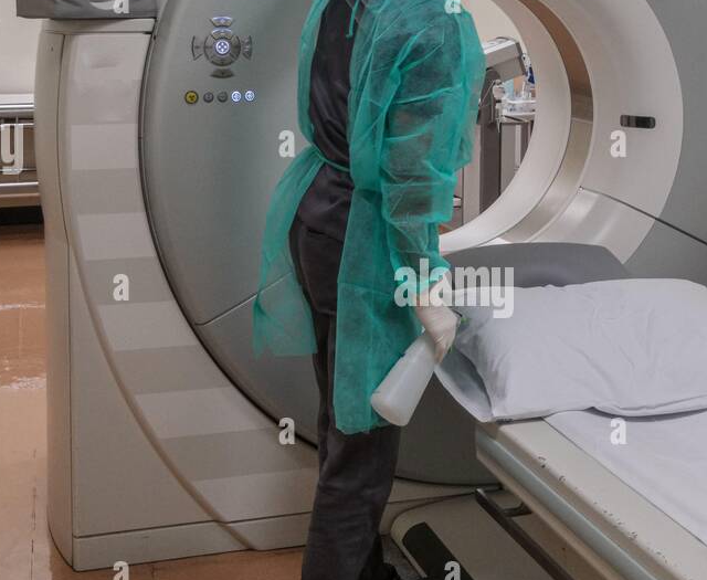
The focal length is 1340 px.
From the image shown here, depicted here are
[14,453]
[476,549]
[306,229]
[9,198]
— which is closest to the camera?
[306,229]

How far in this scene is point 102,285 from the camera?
2542 mm

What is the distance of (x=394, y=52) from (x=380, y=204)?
0.23m

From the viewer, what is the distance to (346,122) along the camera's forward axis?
2100 mm

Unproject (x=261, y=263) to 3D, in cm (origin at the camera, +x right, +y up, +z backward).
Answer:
(-17, 5, -254)

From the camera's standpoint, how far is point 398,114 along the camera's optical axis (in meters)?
1.99

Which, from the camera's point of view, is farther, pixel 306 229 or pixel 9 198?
pixel 9 198

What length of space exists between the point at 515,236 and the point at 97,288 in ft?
3.12

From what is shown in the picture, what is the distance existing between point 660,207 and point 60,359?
4.08 feet

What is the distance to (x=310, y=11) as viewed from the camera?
222cm

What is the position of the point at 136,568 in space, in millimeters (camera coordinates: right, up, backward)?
(-430, -554, -2693)

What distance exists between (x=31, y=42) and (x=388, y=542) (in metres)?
4.75

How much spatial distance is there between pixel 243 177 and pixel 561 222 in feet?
2.49

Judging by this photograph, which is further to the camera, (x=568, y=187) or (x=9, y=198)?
(x=9, y=198)

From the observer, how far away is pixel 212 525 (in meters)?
2.73

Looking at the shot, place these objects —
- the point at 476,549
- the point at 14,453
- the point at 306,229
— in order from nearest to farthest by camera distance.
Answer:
the point at 306,229, the point at 476,549, the point at 14,453

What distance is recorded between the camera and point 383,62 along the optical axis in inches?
77.6

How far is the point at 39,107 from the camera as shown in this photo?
2.63 meters

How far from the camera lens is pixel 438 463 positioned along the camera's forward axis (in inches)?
107

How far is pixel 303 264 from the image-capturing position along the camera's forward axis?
217cm

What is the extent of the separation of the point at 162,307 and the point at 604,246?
91 centimetres

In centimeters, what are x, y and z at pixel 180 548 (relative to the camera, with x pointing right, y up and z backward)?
(-35, -52, -272)
